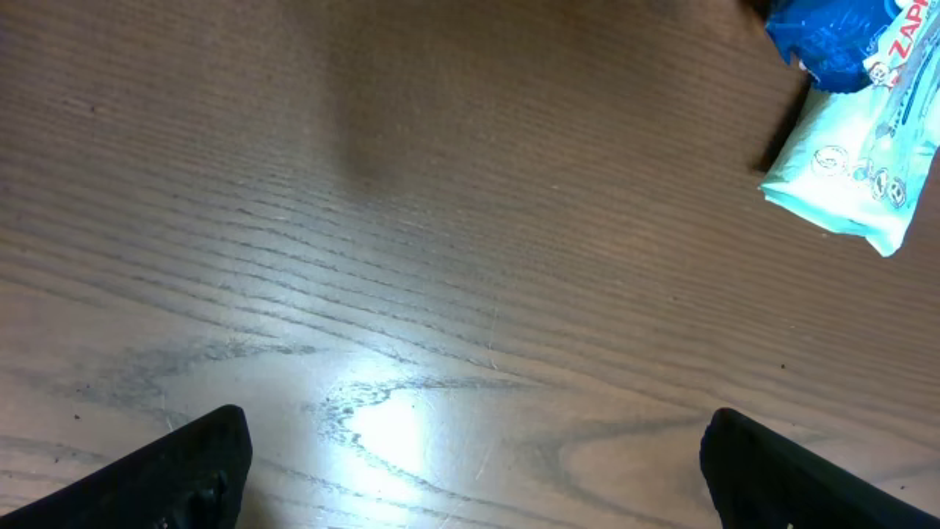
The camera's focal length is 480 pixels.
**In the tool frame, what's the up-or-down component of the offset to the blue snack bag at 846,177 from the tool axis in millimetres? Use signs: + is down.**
-16

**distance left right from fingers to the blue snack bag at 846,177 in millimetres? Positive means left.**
-165

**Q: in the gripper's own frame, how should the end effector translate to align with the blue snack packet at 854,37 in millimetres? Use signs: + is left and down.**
(-150, -71)

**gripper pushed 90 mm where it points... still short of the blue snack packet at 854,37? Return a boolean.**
true

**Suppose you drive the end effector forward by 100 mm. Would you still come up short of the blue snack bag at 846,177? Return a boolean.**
true

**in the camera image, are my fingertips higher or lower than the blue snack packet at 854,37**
lower

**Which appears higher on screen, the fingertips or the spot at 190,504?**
the fingertips

